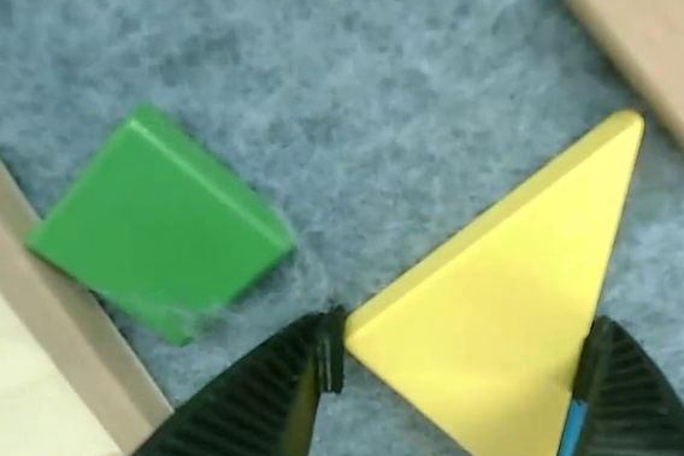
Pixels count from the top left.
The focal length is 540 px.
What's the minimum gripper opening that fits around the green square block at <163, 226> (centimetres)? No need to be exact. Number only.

3

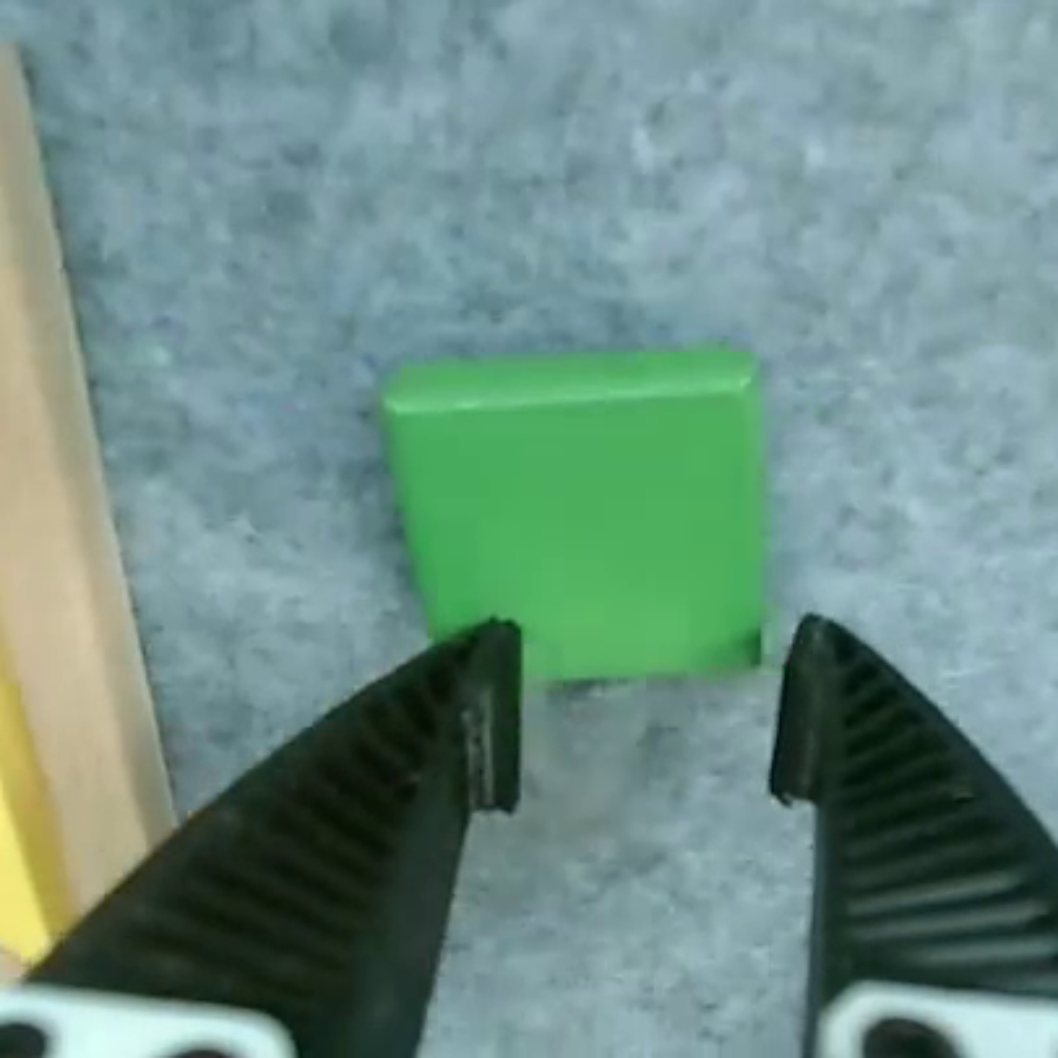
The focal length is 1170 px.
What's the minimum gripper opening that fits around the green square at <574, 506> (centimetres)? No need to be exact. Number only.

4

